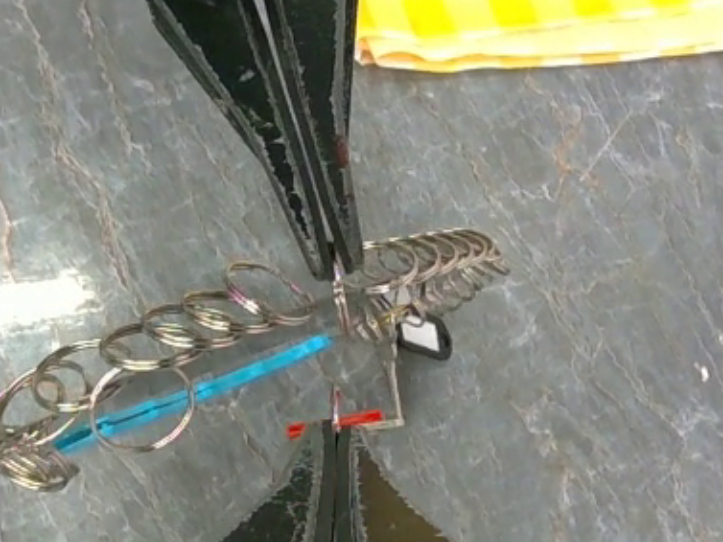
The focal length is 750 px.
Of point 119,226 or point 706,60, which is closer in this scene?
point 119,226

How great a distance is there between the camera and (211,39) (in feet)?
0.437

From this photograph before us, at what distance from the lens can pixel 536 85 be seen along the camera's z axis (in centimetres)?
42.0

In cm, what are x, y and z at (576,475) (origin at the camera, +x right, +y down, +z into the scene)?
(10.5, 10.0, 35.9)

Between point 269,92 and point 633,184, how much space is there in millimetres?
325

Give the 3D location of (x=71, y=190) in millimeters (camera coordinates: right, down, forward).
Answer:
(-127, -35, 331)

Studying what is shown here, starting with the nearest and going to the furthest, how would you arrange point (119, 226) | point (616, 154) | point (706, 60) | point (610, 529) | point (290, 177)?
point (290, 177) → point (119, 226) → point (610, 529) → point (616, 154) → point (706, 60)

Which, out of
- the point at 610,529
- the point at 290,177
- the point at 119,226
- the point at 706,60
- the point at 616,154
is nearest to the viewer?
the point at 290,177

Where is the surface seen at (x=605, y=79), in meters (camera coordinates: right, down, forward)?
(0.137, -0.107, 0.435)

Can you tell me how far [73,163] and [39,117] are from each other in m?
0.026

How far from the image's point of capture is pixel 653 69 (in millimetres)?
448

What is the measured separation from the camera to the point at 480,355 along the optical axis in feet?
1.192

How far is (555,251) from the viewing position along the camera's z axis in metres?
0.393

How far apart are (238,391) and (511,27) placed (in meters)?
0.246

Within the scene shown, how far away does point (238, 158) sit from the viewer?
1.174 feet

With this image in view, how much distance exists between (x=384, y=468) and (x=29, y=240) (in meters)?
0.184

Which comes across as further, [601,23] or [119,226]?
[601,23]

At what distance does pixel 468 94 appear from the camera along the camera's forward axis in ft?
1.330

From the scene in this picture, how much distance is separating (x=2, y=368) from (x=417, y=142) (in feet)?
0.727

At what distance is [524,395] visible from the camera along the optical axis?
0.364 m

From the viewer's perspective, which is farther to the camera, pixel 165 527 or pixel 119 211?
pixel 119 211

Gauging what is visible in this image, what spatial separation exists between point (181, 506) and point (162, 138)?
0.544ft

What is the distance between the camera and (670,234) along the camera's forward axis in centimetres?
41.7
